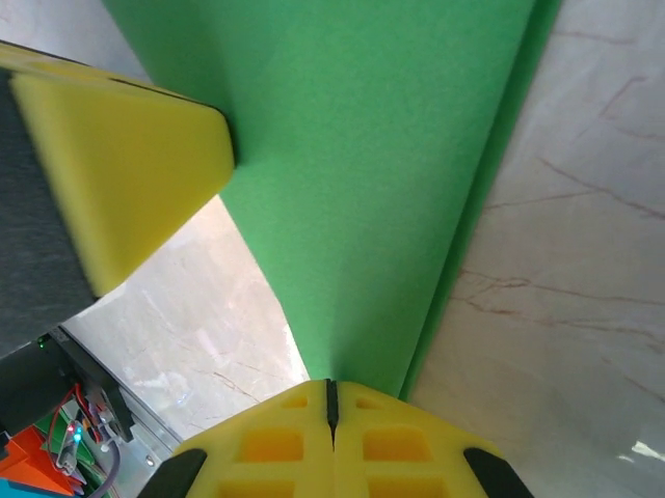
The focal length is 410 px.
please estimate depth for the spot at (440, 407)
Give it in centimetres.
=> 8.5 centimetres
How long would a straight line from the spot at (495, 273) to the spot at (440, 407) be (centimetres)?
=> 3.6 centimetres
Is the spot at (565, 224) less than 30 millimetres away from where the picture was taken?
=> no
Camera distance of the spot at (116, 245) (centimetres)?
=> 6.7 centimetres
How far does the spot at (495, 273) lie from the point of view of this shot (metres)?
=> 0.064 metres
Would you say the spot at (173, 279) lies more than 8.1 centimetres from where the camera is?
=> yes
